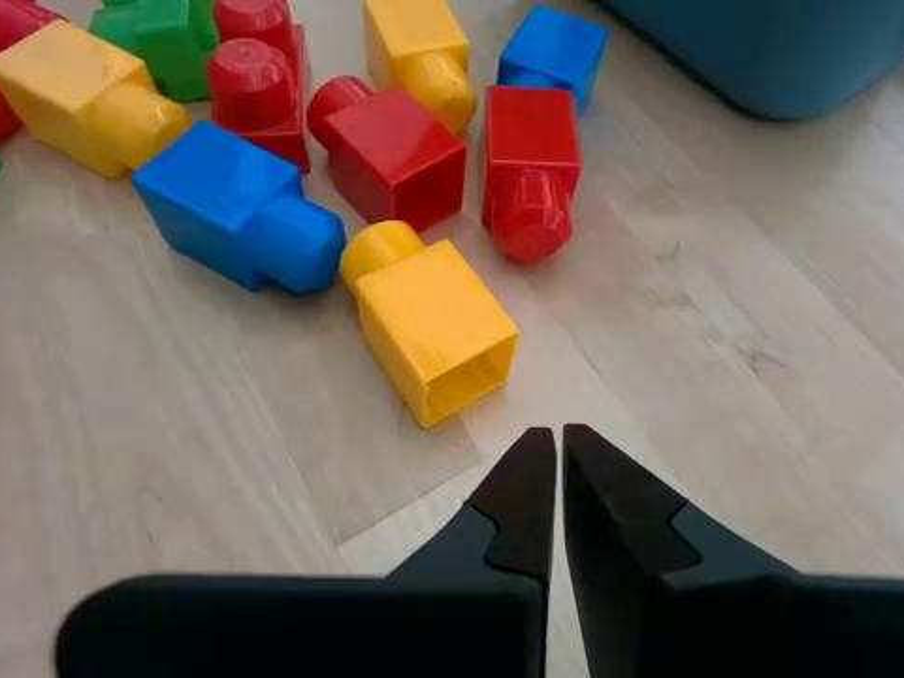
In the image, does the blue block at (240, 223) appear up or down from the yellow block at (415, 38)? -> down
If someone slid the small green block at (161, 29) over to the blue block at (240, 223), would it travel up or down in the frame? -> down
Measured from the blue block at (240, 223), is the yellow single-stud brick at (72, 83) up or down in the camera frame? -> up
Would the gripper, opening to 60 millimeters, be too small for the blue block at (240, 223)? Yes or no? -> no
The yellow block at (415, 38) stays put; if you carried the small green block at (161, 29) there, would you move it right or left across the image? -> right
